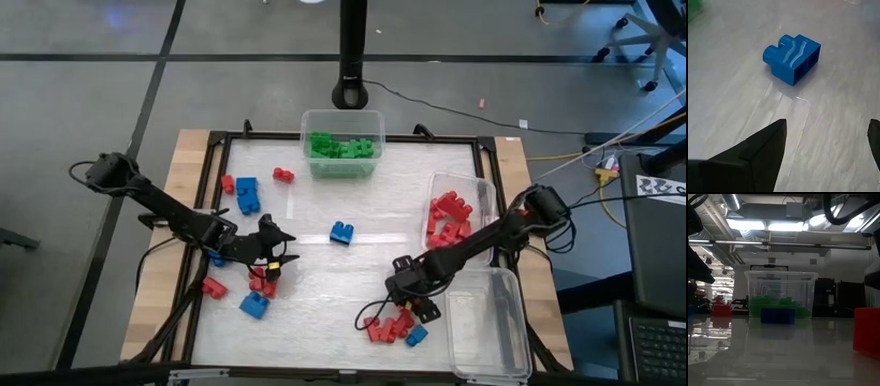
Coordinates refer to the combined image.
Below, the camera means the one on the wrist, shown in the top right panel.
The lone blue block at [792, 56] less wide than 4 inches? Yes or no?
yes
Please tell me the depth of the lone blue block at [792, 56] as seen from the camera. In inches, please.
8.4
